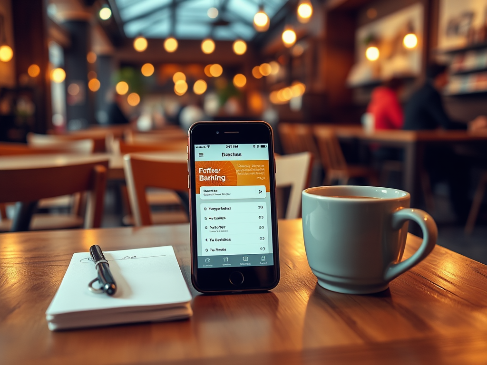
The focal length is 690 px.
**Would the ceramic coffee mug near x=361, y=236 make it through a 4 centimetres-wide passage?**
no

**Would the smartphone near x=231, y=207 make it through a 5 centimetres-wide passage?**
no

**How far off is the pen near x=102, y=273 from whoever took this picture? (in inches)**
approximately 21.3 inches

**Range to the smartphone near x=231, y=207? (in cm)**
approximately 59.1 centimetres

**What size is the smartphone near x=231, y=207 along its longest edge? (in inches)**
approximately 5.6 inches

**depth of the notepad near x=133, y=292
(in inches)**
approximately 20.6 inches

